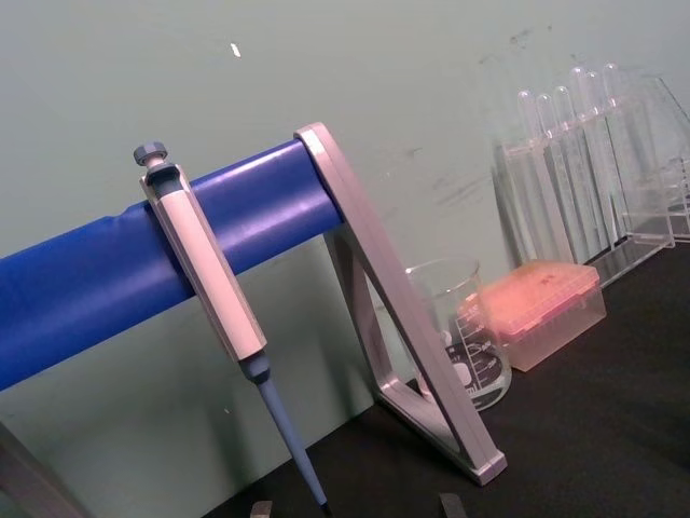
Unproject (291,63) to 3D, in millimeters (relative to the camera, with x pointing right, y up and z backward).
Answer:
(-56, 191, -428)

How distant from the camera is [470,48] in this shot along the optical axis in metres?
0.506

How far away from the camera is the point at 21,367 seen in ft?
0.786

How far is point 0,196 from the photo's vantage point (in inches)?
14.02

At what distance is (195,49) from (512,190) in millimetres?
398

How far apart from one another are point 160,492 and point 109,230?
30.3cm

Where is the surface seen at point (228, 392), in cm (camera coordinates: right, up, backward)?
(-12.3, -14.4, -43.8)

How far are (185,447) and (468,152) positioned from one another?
17.94 inches

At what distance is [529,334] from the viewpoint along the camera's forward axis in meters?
0.411

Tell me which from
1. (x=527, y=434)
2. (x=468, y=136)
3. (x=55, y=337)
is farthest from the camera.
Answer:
(x=468, y=136)

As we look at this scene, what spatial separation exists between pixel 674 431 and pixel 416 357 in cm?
18.6

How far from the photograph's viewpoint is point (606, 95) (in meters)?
0.543

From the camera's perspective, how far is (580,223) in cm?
54.0

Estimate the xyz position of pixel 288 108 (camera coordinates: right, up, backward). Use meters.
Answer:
(-0.059, 0.146, -0.431)

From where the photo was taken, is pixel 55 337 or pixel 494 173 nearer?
pixel 55 337

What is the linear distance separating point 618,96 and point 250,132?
0.475 m

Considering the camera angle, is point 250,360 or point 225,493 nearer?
point 250,360

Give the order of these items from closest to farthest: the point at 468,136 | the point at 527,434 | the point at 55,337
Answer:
1. the point at 55,337
2. the point at 527,434
3. the point at 468,136

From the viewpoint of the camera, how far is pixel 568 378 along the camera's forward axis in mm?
383

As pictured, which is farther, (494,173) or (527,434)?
(494,173)

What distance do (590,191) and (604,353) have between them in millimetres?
236

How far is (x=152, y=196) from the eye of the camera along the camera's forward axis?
0.248 meters

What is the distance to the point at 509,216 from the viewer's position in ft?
1.804
